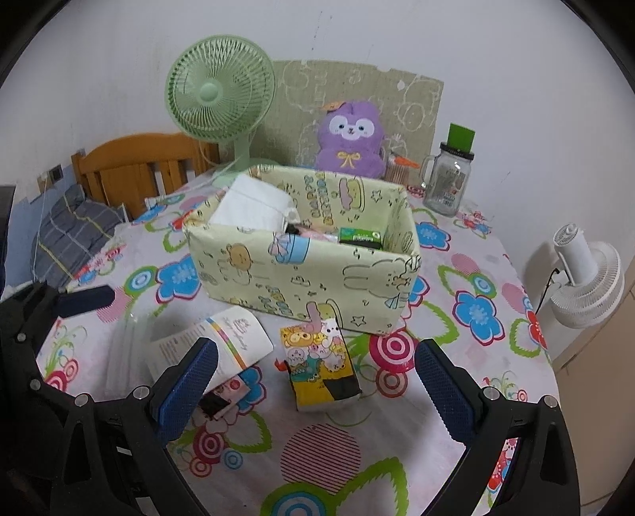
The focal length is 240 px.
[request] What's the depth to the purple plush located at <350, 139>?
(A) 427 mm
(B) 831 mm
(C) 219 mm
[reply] A
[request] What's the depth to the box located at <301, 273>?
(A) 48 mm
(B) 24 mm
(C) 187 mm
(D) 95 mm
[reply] C
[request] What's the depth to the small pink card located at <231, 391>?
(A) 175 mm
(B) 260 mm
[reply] A
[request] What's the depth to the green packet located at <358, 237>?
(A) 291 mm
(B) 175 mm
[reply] A
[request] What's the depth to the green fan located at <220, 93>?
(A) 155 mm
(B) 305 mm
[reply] B
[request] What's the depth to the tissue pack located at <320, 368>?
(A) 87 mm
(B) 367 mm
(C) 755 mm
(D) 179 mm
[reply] D
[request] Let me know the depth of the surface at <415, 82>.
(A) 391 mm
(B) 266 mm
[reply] A
